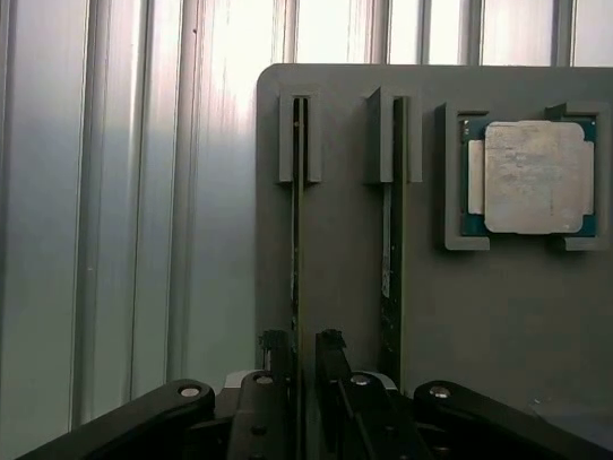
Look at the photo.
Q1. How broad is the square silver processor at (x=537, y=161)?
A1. 4.3 cm

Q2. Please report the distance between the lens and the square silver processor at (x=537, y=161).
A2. 16.9 cm

